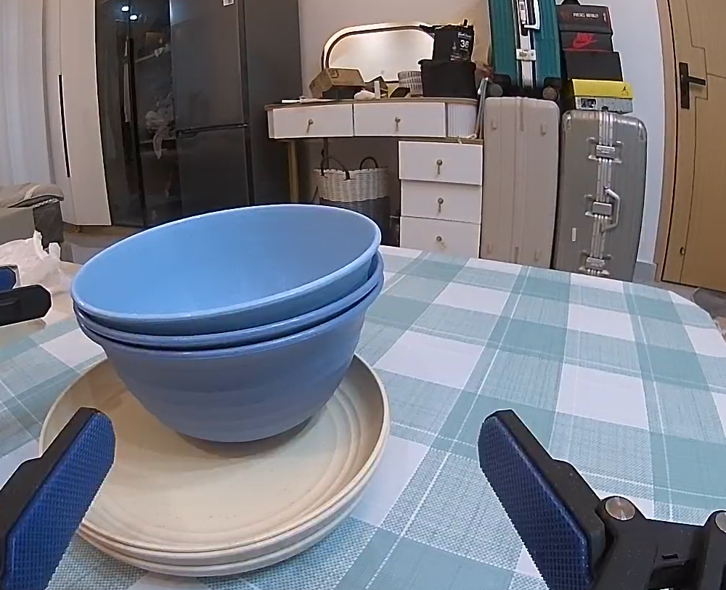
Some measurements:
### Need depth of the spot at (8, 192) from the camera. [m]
1.547 m

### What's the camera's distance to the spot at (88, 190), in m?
2.986 m

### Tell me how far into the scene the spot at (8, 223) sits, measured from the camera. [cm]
107.2 cm

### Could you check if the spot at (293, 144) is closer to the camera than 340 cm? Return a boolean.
true

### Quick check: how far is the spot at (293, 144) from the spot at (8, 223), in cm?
160.2 cm

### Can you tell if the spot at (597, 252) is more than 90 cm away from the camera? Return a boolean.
true

